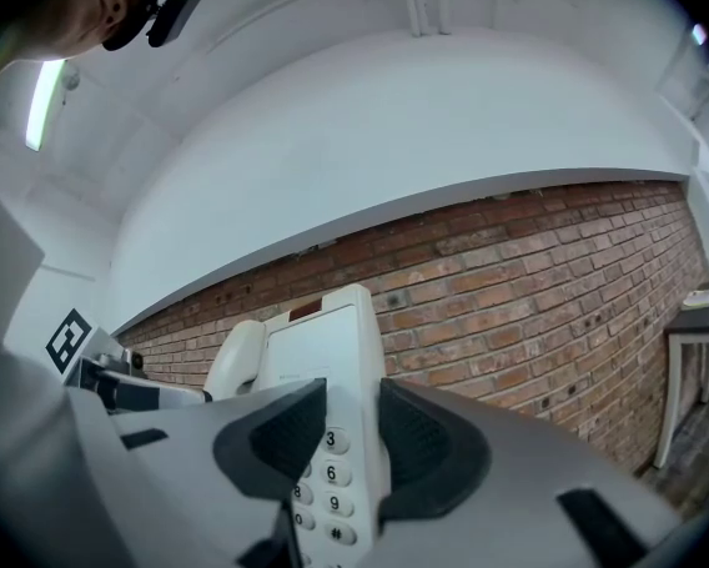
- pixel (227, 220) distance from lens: 63.0 cm
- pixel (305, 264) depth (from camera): 64.8 cm
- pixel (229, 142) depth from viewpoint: 81.0 cm
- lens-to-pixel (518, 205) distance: 48.9 cm
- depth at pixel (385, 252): 57.8 cm
